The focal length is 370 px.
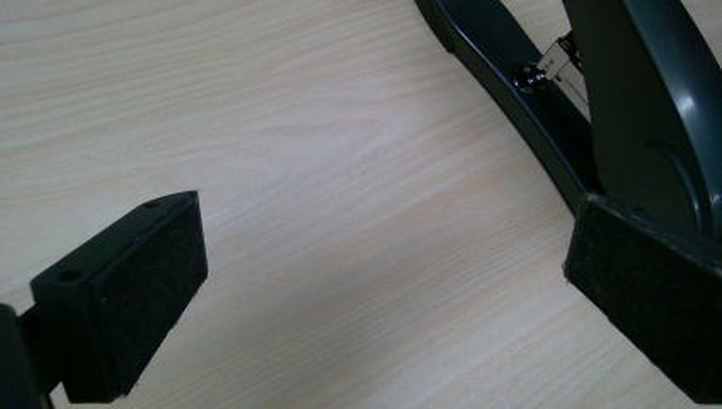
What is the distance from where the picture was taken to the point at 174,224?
80mm

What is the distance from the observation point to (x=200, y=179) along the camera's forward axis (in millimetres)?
180

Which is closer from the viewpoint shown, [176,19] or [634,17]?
[634,17]

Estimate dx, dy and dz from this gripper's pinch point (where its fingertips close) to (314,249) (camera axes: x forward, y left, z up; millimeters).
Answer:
(65, 32, -19)

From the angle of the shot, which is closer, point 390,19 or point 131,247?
point 131,247

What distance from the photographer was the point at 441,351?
0.554 feet

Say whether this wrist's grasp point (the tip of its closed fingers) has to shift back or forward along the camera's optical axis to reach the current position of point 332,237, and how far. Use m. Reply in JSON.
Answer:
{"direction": "forward", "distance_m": 0.069}

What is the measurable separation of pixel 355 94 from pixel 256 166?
2.83 inches

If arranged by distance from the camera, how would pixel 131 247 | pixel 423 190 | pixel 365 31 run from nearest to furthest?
pixel 131 247 → pixel 423 190 → pixel 365 31

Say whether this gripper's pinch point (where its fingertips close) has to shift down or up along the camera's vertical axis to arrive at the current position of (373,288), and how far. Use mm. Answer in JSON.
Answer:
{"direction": "down", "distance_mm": 38}

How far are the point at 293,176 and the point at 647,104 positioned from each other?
0.161 meters

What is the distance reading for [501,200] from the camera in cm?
20.5

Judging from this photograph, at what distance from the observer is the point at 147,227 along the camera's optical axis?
73mm

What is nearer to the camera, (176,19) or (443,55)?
(176,19)

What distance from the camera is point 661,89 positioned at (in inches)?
5.83

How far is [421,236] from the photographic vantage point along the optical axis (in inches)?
7.41

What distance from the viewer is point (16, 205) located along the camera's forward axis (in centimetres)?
16.1

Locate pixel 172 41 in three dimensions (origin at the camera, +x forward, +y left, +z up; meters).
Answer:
(0.206, 0.106, 0.092)

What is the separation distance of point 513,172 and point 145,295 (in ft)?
0.641

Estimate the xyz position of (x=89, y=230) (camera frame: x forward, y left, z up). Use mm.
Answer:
(162, 120, -12)

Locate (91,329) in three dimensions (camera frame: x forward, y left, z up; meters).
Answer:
(0.058, 0.043, -0.020)

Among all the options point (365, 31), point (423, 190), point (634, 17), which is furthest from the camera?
point (365, 31)

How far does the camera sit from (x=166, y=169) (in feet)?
0.586

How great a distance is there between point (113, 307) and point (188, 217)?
28 mm

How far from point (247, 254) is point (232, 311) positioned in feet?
0.084

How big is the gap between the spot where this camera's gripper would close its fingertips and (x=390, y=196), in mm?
83

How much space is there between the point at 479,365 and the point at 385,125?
13.2 centimetres
